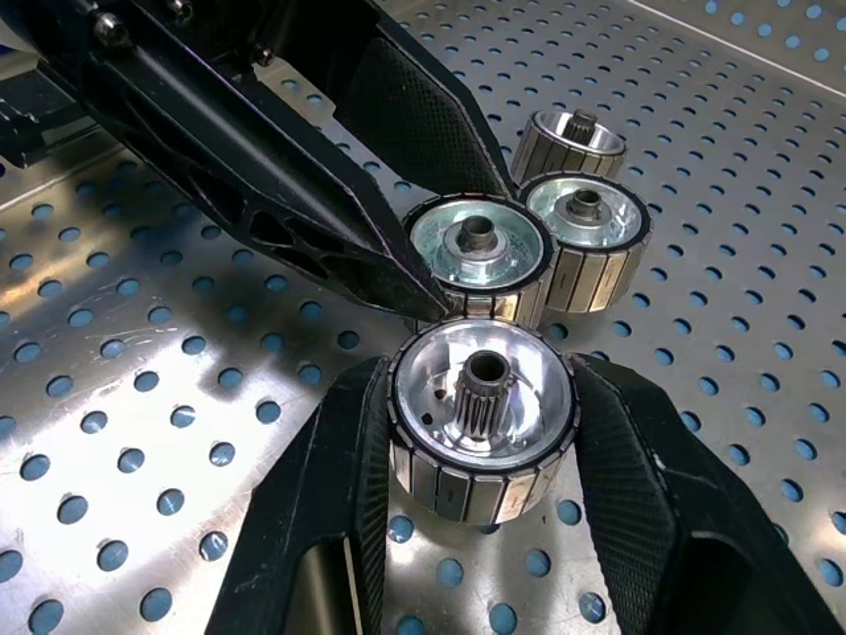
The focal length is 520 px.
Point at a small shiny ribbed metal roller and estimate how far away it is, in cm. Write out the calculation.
Position in the image: (559, 142)
Edges: (517, 148), (623, 140)
Span in the image = sqrt((623 - 517)^2 + (148 - 140)^2) = 106 px
Physical span: about 3.7 cm
Distance from the camera = focal length * physical span / span in the image = 520 * 3.7 / 106 = 18.2 cm
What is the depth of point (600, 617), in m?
0.116
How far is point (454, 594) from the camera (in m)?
0.114
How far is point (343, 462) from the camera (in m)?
0.068
